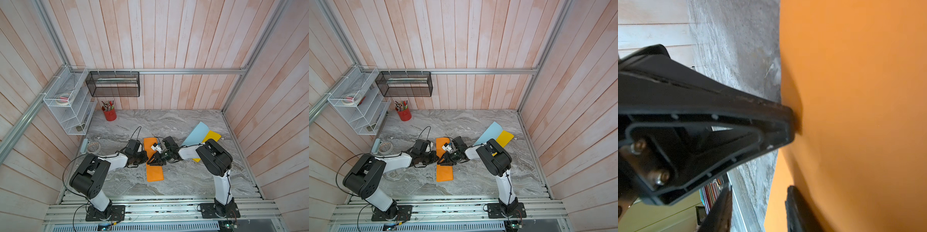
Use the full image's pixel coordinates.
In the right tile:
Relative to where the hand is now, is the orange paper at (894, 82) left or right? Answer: Right
